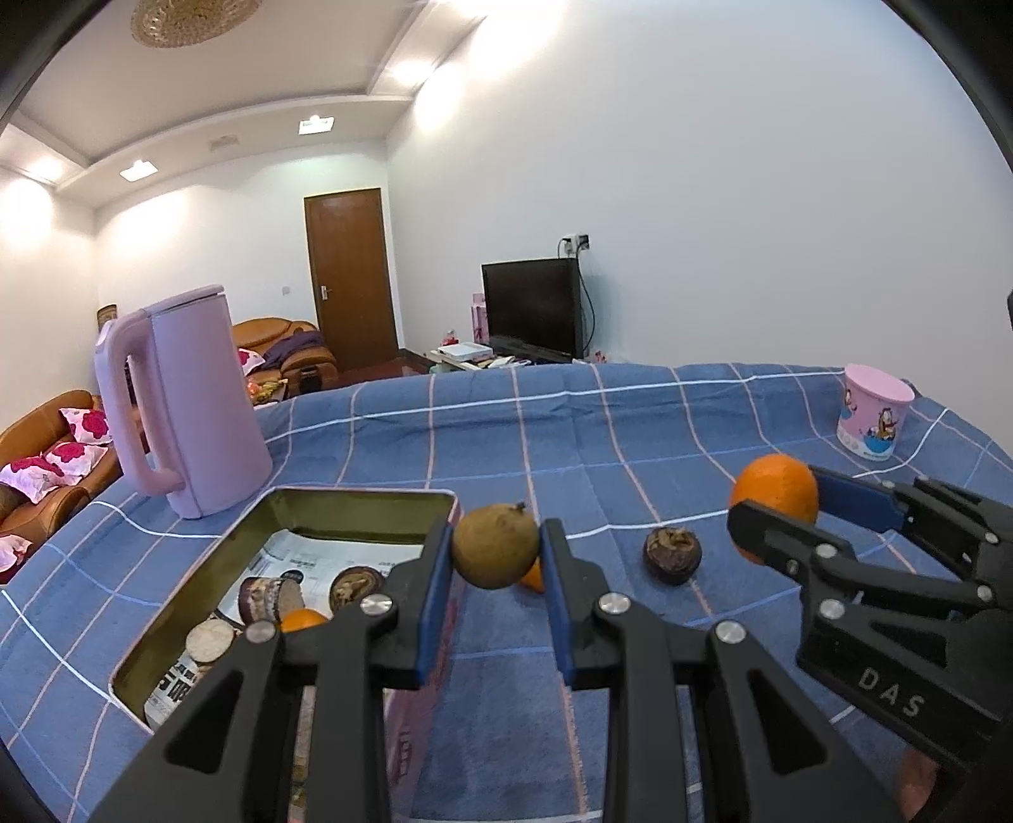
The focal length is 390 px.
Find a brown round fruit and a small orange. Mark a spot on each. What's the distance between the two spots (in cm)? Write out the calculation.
Brown round fruit: at (494, 547), depth ≈ 10.4 cm
Small orange: at (779, 481), depth ≈ 11.7 cm
Gap in the image plane ≈ 10.8 cm
Depth gap = 11.7 - 10.4 = 1.3 cm
Distance = √(gap in the image plane² + depth gap²) = √(10.8² + 1.3²) = 10.9 cm
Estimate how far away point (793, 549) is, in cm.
9.0
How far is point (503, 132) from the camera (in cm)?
173.2
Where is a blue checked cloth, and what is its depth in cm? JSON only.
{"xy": [610, 449], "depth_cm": 35.8}
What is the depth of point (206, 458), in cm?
29.4
